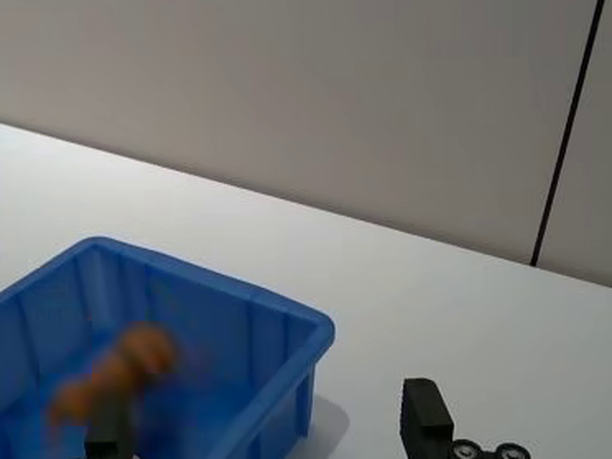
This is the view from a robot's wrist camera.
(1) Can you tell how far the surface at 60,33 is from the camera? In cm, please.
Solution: roughly 65.4 centimetres
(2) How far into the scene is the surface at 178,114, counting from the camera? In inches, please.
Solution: roughly 25.0 inches
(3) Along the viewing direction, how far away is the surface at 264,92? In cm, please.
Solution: roughly 58.1 centimetres
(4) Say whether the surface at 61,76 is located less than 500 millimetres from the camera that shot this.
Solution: no
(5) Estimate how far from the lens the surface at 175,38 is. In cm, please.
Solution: roughly 59.6 centimetres
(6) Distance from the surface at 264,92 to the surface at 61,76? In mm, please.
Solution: roughly 250 millimetres
